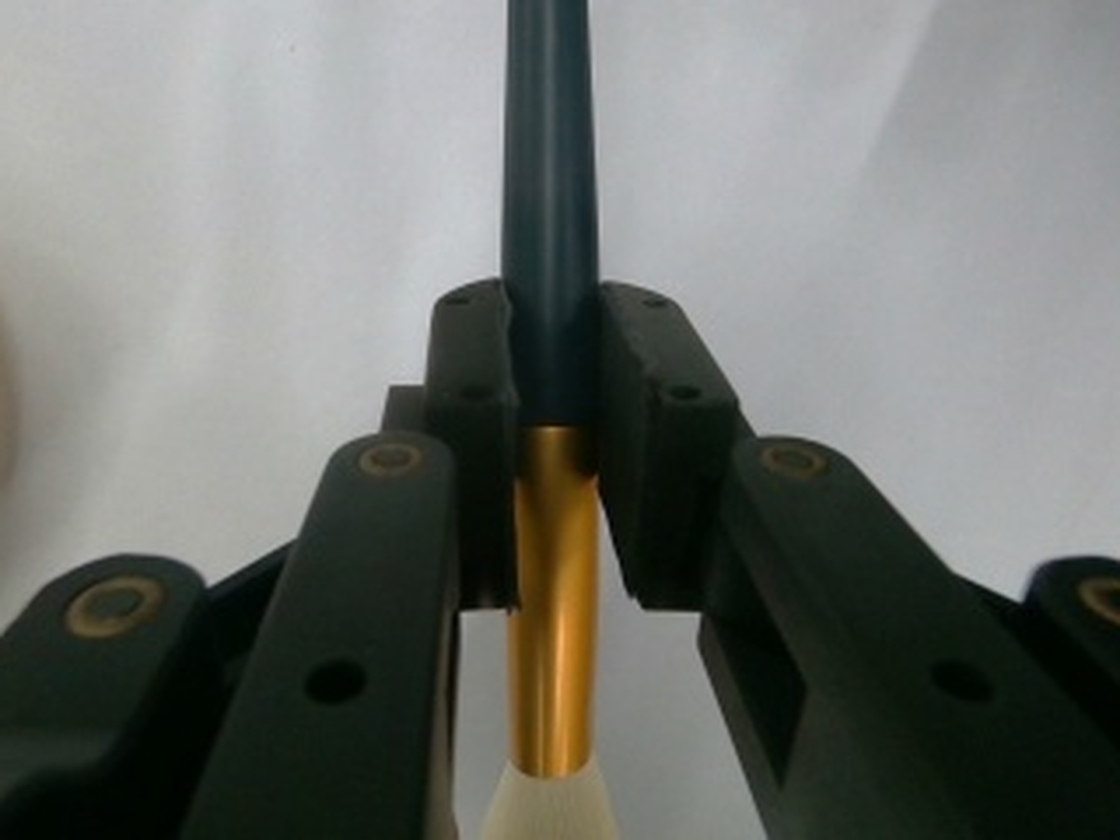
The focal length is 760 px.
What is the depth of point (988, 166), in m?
0.186
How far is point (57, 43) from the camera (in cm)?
17.1
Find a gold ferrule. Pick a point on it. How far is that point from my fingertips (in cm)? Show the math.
Where the fingertips would meet: at (541, 387), depth ≈ 10.8 cm
Gold ferrule: at (551, 624), depth ≈ 10.9 cm
Ahead = object depth - fingertip depth = 10.9 - 10.8 = 0.1 cm
Right of the fingertips ≈ 0.2 cm
Down from the fingertips ≈ 3.4 cm
Total distance = sqrt(ahead^2 + right^2 + down^2) = sqrt(0.1^2 + 0.2^2 + 3.4^2) = 3.4 cm
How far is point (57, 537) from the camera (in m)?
0.177
